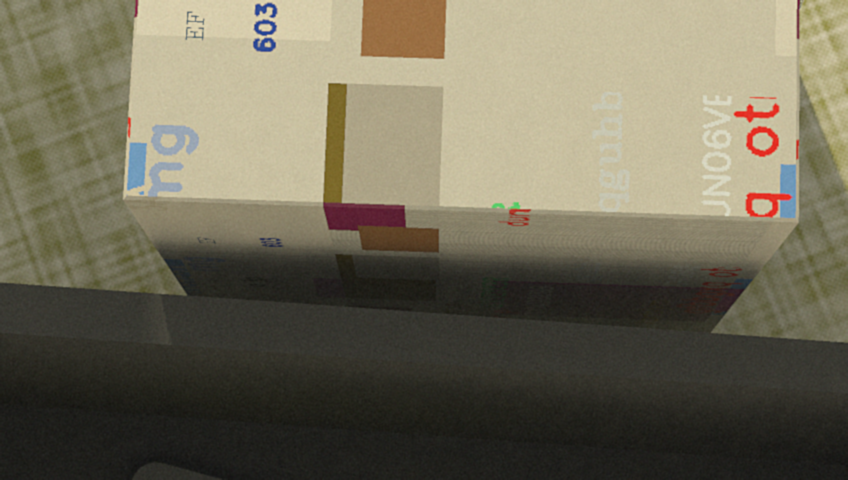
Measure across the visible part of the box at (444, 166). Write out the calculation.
Physical size ≈ 15.0 cm
Opposite edges: (125, 166), (798, 166)
Apparent size = 798 - 125 = 673 px
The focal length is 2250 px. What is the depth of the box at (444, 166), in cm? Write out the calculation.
Depth = focal length × physical size / apparent size = 2250 × 15.0 / 673 = 50.1 cm
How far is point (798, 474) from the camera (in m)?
0.700
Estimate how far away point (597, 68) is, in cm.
50.7
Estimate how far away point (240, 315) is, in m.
0.542
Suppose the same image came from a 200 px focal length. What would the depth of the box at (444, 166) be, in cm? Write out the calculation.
Depth = focal length × physical size / apparent size = 200 × 15.0 / 673 = 4.5 cm
